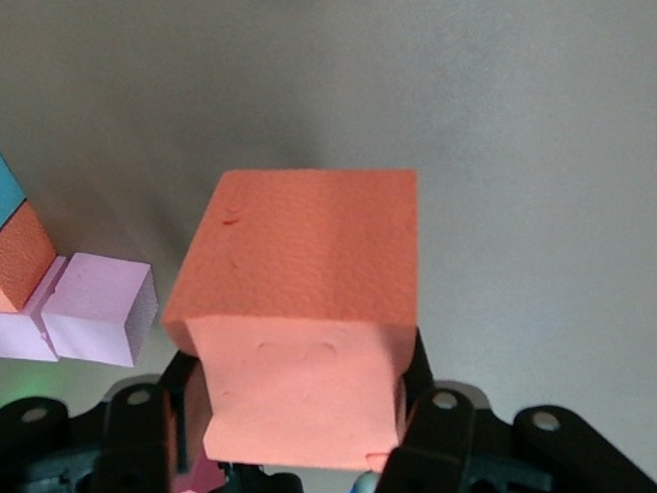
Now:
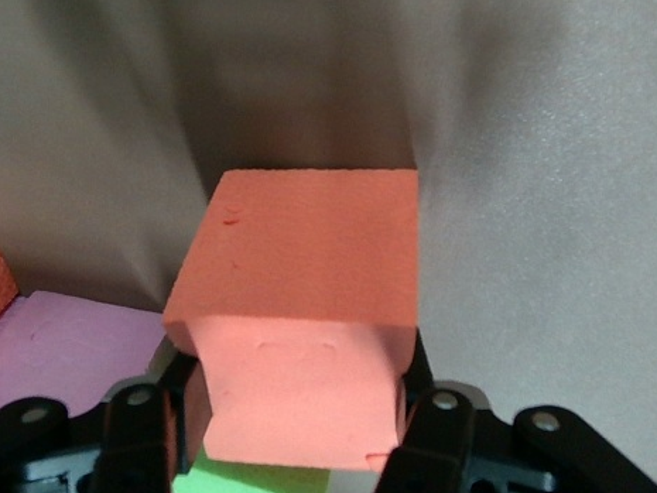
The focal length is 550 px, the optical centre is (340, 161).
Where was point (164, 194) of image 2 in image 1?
[129, 205]
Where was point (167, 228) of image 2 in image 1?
[132, 219]
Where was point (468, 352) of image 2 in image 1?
hidden
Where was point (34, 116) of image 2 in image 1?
[65, 175]
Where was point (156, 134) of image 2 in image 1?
[123, 181]
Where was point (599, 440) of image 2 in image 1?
on the gripper
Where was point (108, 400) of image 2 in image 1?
on the gripper
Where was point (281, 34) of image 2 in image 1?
[172, 144]
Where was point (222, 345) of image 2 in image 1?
moved
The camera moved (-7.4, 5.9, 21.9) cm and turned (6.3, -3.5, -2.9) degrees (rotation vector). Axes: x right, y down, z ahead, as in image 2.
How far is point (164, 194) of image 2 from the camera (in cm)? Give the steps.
Match in image 1: (129, 205)
Lens distortion: small
Without the rotation = (129, 205) rotated by (-6.3, 3.5, 2.9) degrees = (161, 255)
Shift in y = 255 - 194 = 61 px
Pixels from centre = 255 - 161 = 94 px
Depth = (focal length * move down - pixels from centre * move ahead) / shift = (550 * 5.9 - 94 * 21.9) / 61 = (3245 - 2058.6) / 61 = 1186.4 / 61 = 19.4 cm
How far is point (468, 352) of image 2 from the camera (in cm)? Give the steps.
Match in image 1: hidden, so can't triangulate
Estimated depth: about 20.3 cm
